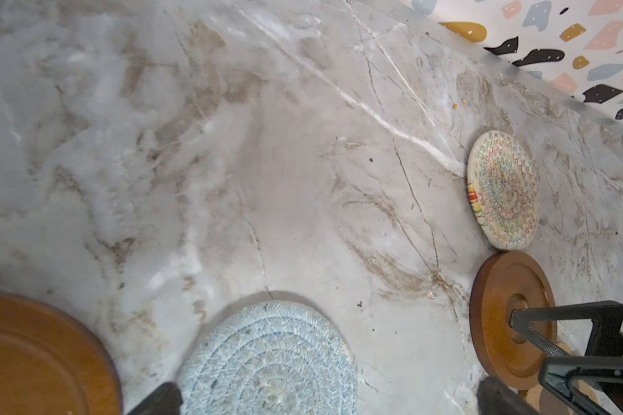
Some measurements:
What depth would a depth sensor at the camera report for the blue-grey woven coaster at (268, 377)?
(a) 0.319 m
(b) 0.161 m
Answer: (b)
How far to the left or right of where the gripper is pointing is the wooden disc at (509, 285)?
(a) left: 0.163 m
(b) right: 0.163 m
Answer: (b)
Distance from the jaw tips to the wooden disc at (509, 285) along the approach axis?
(a) 0.151 m
(b) 0.262 m
Answer: (a)
The blue-grey woven coaster — left of the gripper or not?
(a) No
(b) Yes
Answer: (b)
